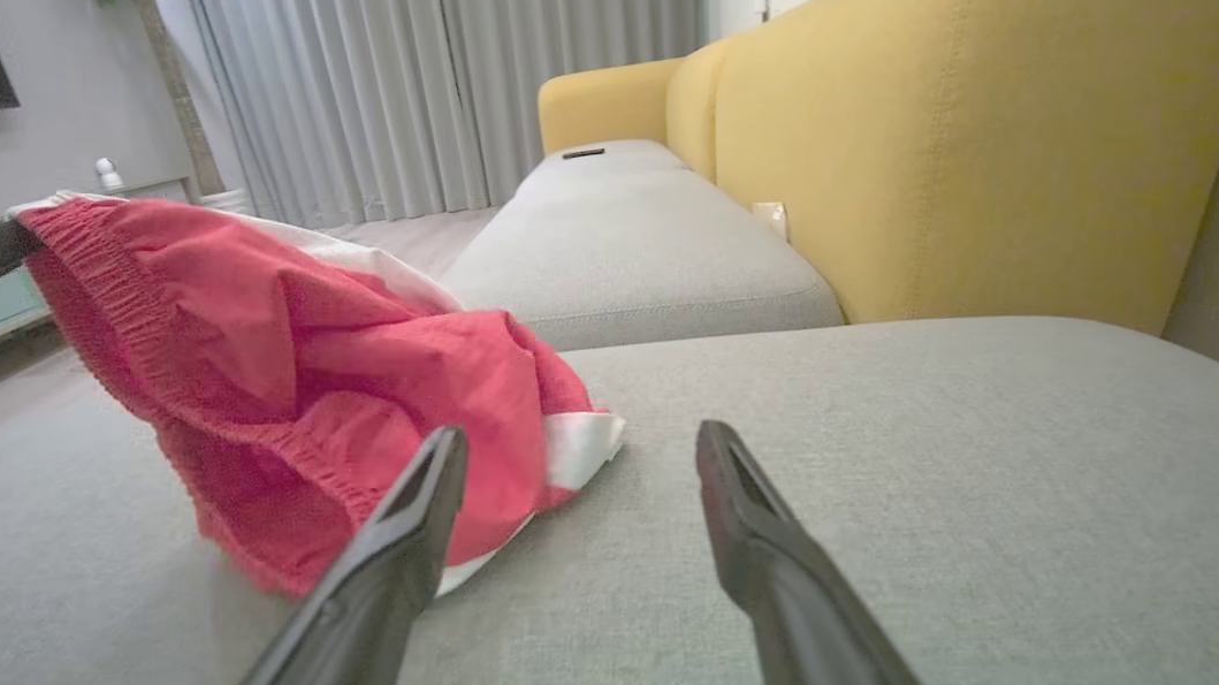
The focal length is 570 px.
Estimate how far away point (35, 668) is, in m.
0.237
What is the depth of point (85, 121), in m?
2.651
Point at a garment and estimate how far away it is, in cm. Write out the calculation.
Pixel: (296, 374)
Edges: (175, 470), (390, 254)
Apparent span = √((390 − 175)² + (470 − 254)²) = 305 px
Actual span ≈ 13.0 cm
Depth = focal length × actual span ÷ apparent span = 570 × 13.0 ÷ 305 = 24.3 cm
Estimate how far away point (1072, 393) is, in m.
0.327
